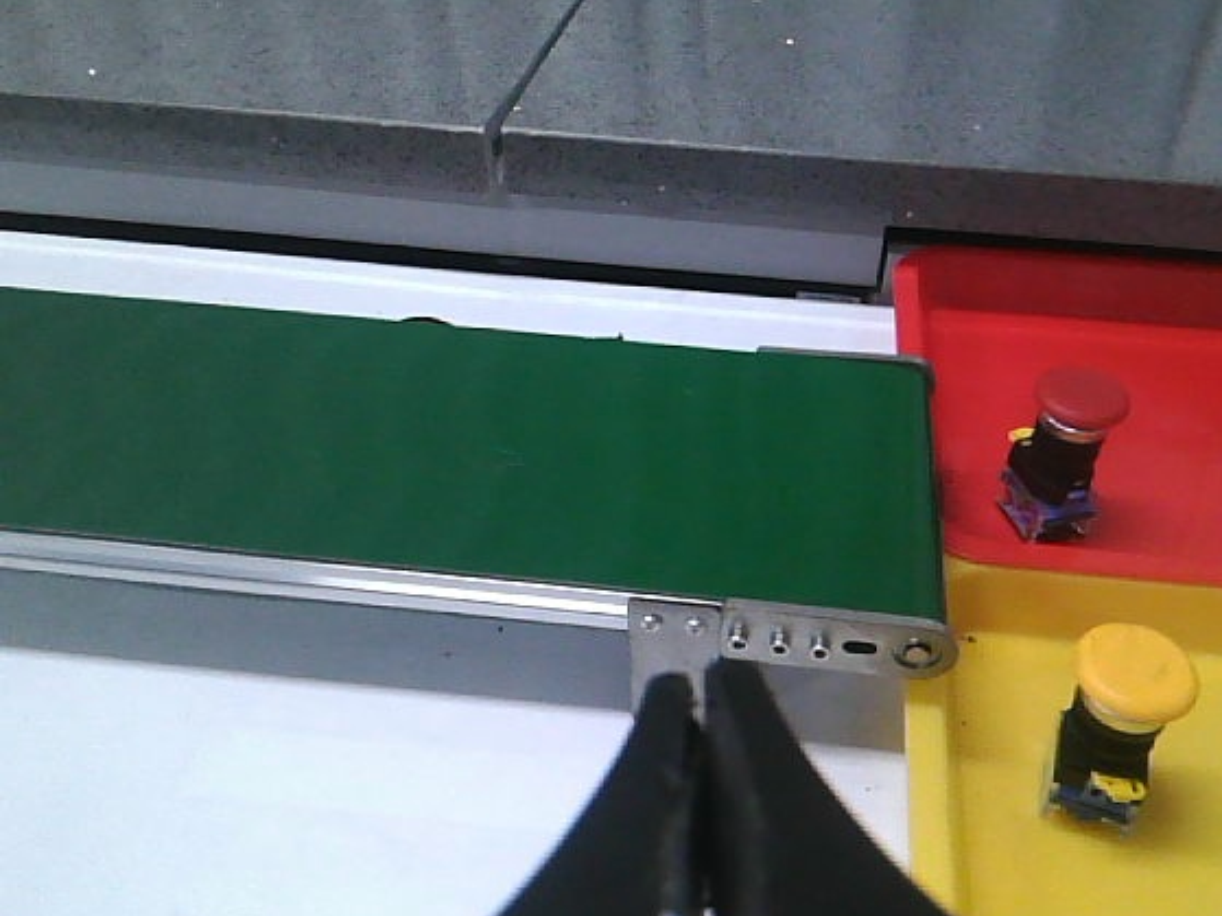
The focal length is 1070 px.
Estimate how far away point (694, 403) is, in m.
0.45
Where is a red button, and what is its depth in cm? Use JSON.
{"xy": [1085, 398], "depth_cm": 44.5}
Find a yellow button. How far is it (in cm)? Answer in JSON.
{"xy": [1133, 672], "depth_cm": 34.2}
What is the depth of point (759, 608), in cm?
37.1
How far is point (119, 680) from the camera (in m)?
0.43
